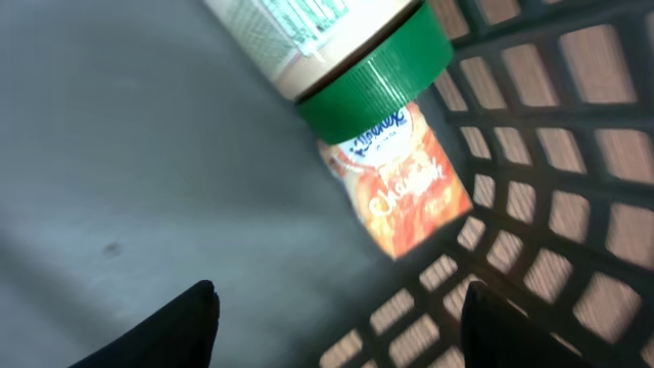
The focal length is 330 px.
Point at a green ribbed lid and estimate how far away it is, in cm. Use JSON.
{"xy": [386, 80], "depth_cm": 11.3}
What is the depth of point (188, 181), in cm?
16.4
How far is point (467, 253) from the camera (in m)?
0.176
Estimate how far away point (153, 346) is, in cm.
6.4
